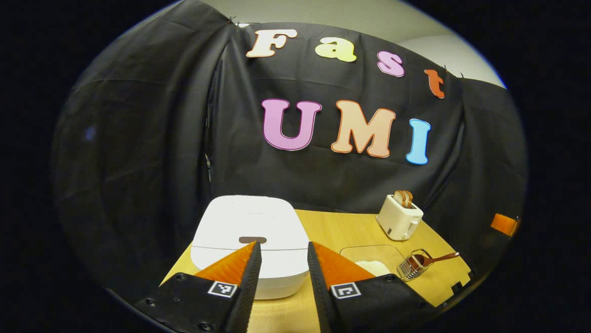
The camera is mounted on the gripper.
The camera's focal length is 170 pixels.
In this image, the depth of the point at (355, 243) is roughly 51.8cm.
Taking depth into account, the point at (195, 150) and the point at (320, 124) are 62.1cm apart.
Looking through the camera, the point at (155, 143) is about 45.1cm away.
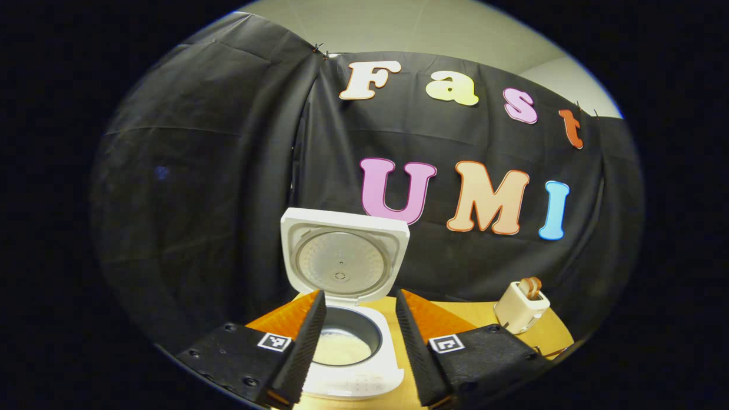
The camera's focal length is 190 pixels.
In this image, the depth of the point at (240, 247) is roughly 56.6cm.
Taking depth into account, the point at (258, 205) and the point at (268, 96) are 47.2cm apart.
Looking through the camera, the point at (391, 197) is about 71.3cm away.
